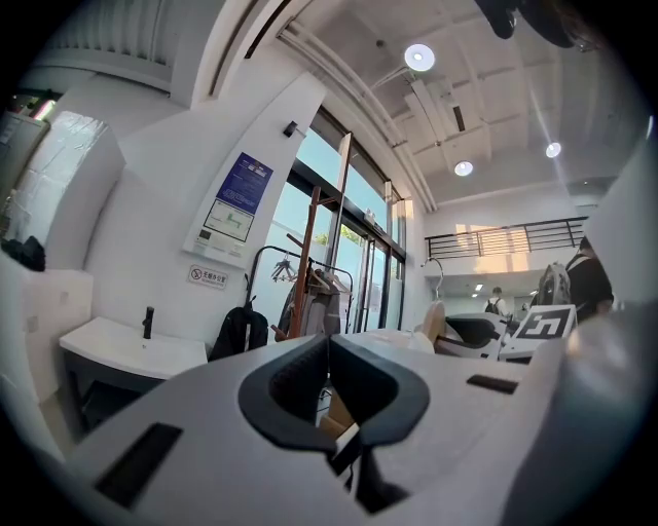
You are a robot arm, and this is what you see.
### How far off is the point at (377,306) from whoever took this picture? A rough figure will do. Answer in a sentence.
Its depth is about 3.0 m.

### Estimate, in the real 3D scene, the distance from the point at (294,202) to the point at (318,168). A rough figure will do. Answer in a sentence.
They're about 0.8 m apart.

### Find which of the point at (431,335) and the point at (430,136) lies farther from the camera. Answer in a sentence.
The farther one is the point at (430,136).

### The point at (329,129) — depth? A rough figure will do. Answer in a sentence.
That's 2.6 m.

### Give me the range from the camera to the point at (294,202). A rough figure will do. Answer in a sentence.
The depth is 1.8 m.

